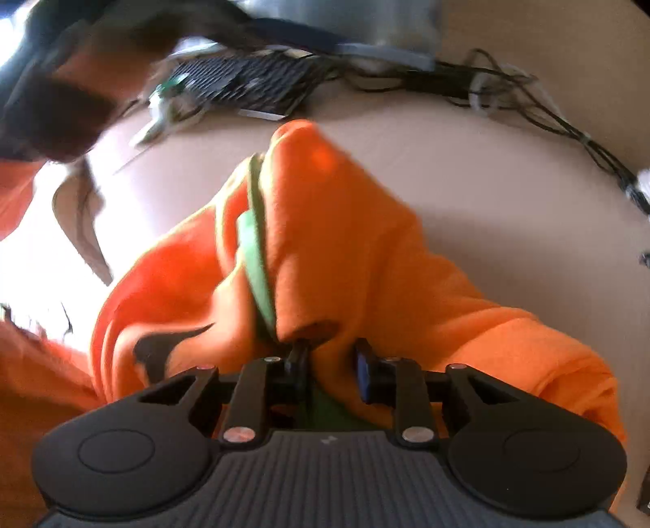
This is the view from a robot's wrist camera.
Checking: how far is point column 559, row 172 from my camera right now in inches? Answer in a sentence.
Its depth is about 10.5 inches.
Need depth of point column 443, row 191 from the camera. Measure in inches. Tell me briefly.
About 10.0 inches from the camera.
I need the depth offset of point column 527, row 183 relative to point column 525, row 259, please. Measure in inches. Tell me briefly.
About 2.0 inches further away.
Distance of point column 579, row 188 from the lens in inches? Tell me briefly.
9.8 inches or so.
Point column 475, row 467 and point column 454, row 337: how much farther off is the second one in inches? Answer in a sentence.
Point column 454, row 337 is farther by 3.0 inches.
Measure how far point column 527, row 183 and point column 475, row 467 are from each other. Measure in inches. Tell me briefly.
12.0 inches
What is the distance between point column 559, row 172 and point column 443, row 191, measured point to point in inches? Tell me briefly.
6.8 inches or so.
